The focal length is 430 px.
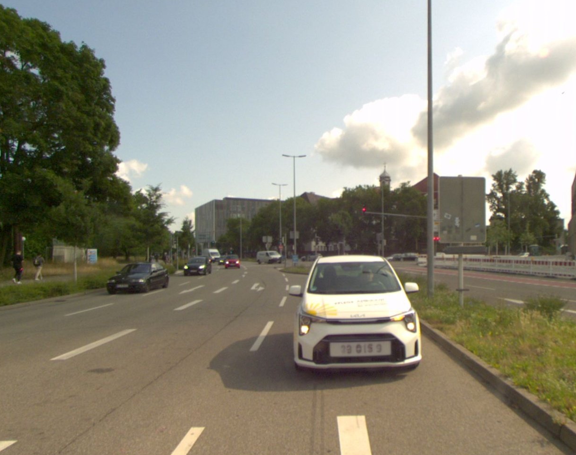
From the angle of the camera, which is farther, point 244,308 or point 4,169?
point 4,169

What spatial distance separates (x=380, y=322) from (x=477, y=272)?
28.9m

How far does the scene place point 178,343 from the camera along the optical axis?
27.7ft

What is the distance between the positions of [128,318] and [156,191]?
2200cm

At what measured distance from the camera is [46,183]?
87.4ft

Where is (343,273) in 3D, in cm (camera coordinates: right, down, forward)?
(84, 68, 617)

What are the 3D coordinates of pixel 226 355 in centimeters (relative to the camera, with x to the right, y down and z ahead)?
(-99, 218, 726)

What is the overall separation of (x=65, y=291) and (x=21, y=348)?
35.7 feet

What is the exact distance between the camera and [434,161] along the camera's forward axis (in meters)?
11.8

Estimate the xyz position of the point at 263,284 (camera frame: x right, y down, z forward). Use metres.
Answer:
(-1.16, 3.18, 23.50)

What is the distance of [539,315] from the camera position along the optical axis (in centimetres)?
813

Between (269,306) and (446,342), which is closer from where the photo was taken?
(446,342)

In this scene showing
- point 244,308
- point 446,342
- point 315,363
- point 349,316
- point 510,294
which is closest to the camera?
point 315,363

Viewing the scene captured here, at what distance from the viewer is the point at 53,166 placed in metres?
33.2

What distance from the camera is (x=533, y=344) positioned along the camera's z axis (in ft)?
20.9

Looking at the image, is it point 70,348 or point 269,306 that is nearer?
point 70,348

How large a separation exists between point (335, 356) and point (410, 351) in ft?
2.67

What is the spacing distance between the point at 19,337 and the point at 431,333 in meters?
8.86

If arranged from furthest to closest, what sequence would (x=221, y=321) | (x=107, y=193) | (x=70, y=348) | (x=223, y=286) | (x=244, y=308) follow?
(x=107, y=193) > (x=223, y=286) > (x=244, y=308) > (x=221, y=321) > (x=70, y=348)

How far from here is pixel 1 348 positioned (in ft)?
29.0

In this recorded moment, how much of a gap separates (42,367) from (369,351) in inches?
220

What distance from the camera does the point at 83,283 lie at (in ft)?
72.7

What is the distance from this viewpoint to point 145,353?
7.74 meters
